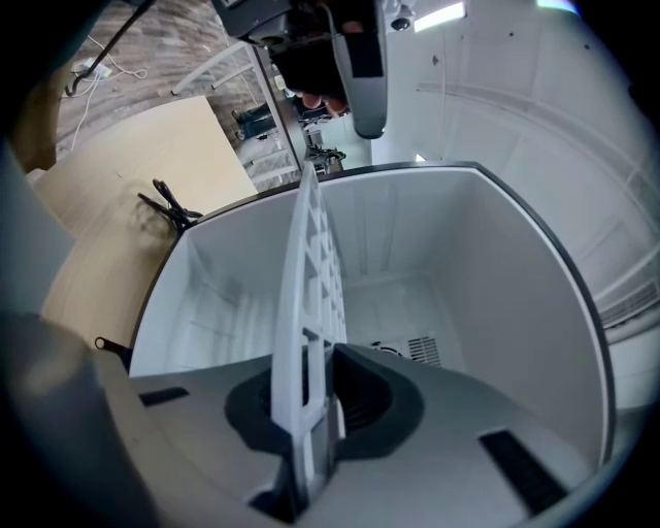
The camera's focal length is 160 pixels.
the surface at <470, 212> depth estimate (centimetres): 15.1
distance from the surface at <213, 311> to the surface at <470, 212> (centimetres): 38.8
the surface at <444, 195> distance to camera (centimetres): 15.8
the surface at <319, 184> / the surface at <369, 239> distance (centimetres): 10.5
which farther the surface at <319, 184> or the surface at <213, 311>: surface at <213, 311>
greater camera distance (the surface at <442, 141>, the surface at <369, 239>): surface at <442, 141>
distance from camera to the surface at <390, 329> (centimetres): 24.8
